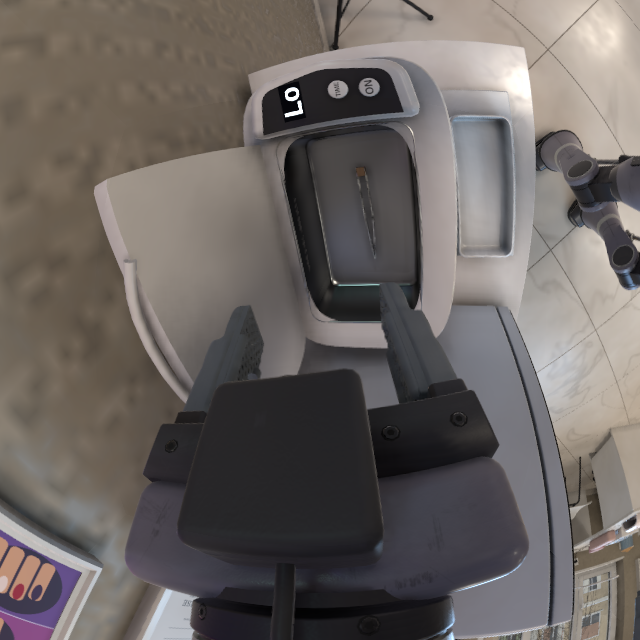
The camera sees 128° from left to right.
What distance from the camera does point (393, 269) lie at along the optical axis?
0.36 meters

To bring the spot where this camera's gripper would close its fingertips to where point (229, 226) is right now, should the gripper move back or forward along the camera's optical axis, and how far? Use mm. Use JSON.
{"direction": "forward", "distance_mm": 36}

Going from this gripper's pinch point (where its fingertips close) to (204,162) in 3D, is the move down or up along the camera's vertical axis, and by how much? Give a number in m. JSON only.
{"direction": "up", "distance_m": 0.102}

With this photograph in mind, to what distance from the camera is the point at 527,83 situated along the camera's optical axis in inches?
8.19

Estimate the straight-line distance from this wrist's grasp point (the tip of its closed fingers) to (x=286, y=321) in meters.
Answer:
0.14

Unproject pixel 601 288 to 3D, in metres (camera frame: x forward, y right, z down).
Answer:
(0.906, 1.358, -0.152)

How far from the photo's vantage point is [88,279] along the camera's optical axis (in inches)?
6.49

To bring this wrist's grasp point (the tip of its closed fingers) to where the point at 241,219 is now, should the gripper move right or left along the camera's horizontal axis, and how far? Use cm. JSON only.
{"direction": "left", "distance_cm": 6.0}

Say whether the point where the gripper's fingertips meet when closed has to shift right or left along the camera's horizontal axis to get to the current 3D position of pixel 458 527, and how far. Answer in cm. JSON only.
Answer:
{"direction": "right", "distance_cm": 2.8}

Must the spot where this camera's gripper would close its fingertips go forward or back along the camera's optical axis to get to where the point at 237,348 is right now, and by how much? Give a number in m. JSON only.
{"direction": "back", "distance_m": 0.036}

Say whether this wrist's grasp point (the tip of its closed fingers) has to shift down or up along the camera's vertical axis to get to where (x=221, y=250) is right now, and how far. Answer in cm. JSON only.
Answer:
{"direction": "up", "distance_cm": 4.5}

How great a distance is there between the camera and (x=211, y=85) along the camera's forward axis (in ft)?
0.86

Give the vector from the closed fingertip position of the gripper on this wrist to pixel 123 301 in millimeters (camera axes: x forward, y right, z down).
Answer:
(40, -161, -13)

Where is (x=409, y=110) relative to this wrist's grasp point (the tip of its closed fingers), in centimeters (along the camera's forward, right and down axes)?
(0.4, 6.6, -14.9)

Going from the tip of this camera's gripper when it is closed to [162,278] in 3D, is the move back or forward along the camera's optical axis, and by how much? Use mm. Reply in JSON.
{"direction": "back", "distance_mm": 23}

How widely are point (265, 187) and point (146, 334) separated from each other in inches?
6.98

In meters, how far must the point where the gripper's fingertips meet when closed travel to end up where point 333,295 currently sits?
0.22

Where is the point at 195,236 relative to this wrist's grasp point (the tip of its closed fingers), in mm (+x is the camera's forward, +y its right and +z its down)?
(1, -75, -48)

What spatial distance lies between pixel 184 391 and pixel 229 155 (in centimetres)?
17.1

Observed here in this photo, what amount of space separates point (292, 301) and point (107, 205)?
22.5 centimetres
